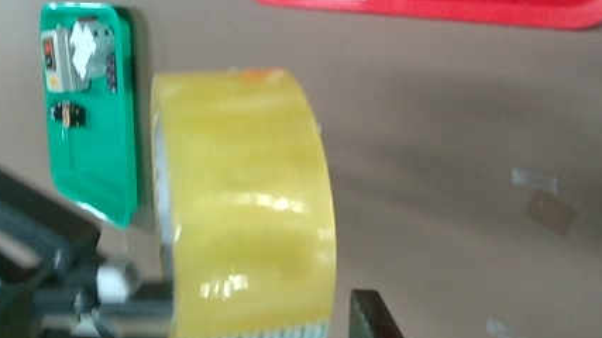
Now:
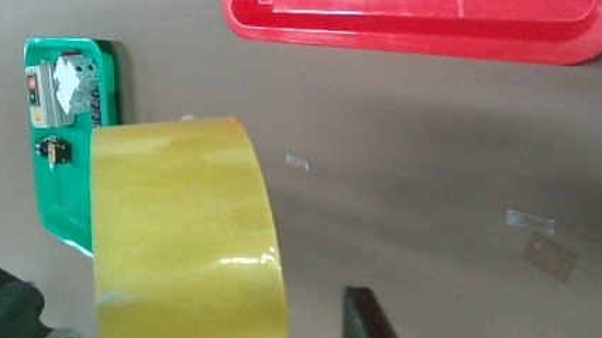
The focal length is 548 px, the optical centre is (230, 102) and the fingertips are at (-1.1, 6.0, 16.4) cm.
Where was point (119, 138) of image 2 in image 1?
[183, 81]
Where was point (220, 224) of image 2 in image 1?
[279, 160]
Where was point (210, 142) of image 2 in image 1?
[266, 88]
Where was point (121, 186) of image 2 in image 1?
[191, 122]
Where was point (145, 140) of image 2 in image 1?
[208, 83]
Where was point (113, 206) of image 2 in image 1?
[184, 139]
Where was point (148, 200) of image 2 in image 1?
[215, 135]
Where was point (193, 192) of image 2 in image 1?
[254, 130]
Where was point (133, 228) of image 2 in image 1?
[203, 159]
